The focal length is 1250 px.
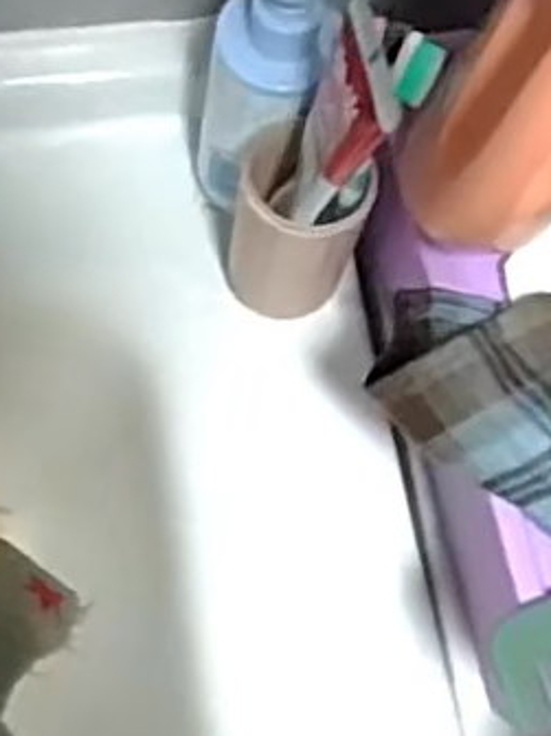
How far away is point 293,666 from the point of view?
1.914 ft

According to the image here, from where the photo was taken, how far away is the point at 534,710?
0.478 metres

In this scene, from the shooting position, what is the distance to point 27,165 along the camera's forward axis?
0.656m

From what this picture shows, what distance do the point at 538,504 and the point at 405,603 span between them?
4.94 inches

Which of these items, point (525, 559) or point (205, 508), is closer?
point (525, 559)

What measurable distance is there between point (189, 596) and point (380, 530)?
0.321 ft

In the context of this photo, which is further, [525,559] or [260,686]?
[260,686]

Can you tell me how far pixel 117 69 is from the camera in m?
0.647

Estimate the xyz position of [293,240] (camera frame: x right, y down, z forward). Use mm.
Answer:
(7, -56, 558)

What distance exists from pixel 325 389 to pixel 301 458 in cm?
3.8

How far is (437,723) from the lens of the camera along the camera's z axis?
1.891 ft

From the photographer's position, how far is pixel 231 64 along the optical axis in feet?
1.839

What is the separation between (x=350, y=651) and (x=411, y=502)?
0.078 m

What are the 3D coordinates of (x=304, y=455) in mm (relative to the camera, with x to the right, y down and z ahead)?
(14, 44, 623)

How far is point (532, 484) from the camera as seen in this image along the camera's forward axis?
499 mm

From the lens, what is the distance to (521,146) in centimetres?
43.9

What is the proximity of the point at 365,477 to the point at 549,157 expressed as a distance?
225mm

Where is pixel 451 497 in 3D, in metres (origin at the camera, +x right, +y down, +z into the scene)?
(0.083, 0.062, 0.610)

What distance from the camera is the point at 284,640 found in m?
0.588

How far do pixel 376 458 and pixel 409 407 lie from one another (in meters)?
0.120
